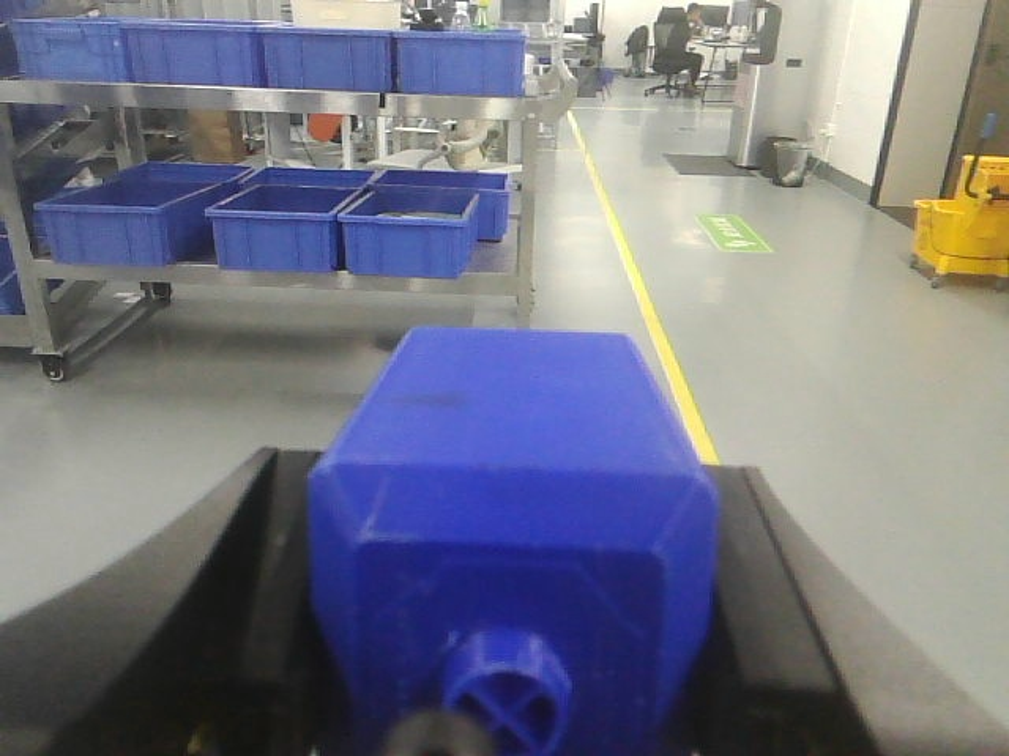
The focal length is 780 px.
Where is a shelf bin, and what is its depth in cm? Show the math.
Location: (271, 227)
Opposite edges: (213, 226), (337, 230)
Apparent size = sqrt((337 - 213)^2 + (230 - 226)^2) = 124 px
Real size ≈ 33.7 cm
Distance = focal length * real size / apparent size = 780 * 33.7 / 124 = 212.0 cm
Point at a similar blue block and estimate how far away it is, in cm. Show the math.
Location: (513, 504)
Opposite edges: (311, 542), (714, 542)
Apparent size = 714 - 311 = 403 px
Real size ≈ 4.1 cm
Distance = focal length * real size / apparent size = 780 * 4.1 / 403 = 7.9 cm
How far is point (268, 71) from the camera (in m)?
2.07
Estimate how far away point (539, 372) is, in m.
0.10
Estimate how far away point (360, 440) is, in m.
0.08
